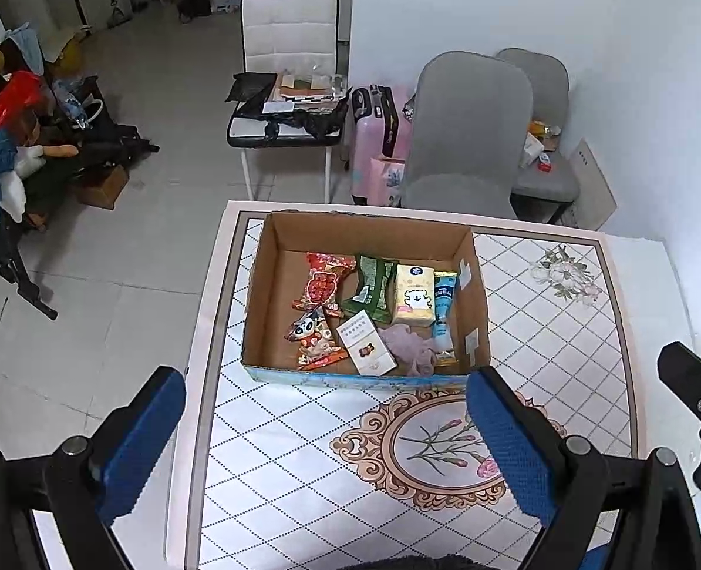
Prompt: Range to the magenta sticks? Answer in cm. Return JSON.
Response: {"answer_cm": null}

Prompt: Distance from the pink suitcase seen at [374, 136] to the spot at pixel [518, 55]? Answer in cm. Return JSON.
Response: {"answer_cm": 68.9}

Prompt: Point to a soft mauve cloth, then give the depth in cm. Return JSON.
Response: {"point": [409, 349], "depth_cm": 52.0}

